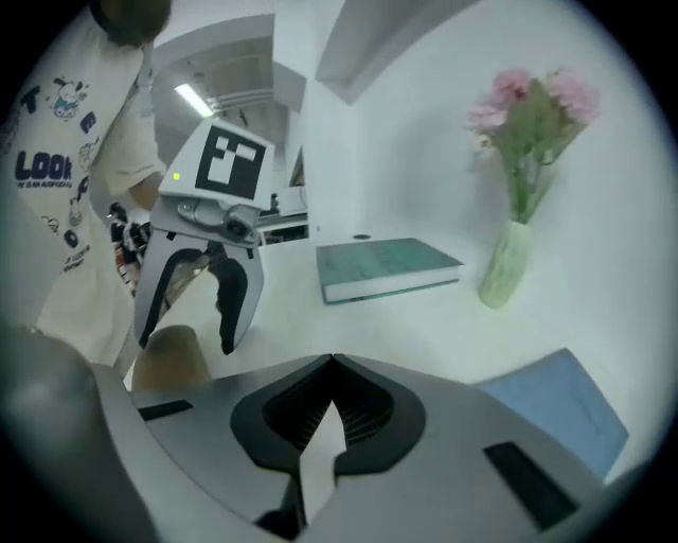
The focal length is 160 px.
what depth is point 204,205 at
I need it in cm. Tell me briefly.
10.0 cm from the camera.
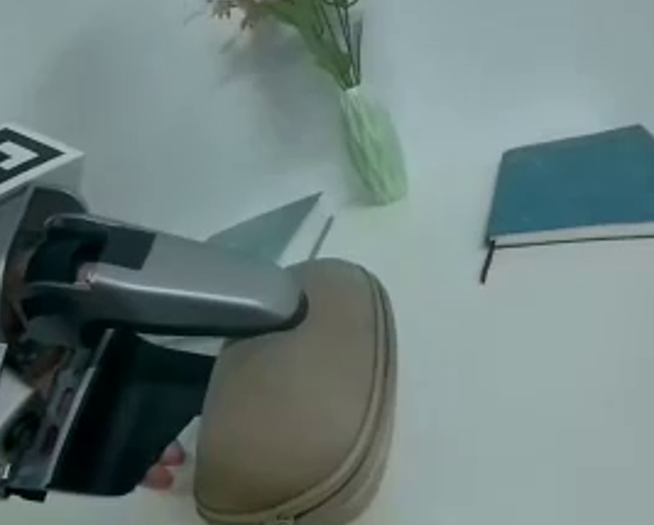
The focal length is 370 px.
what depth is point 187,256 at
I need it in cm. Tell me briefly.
12.7 cm from the camera.
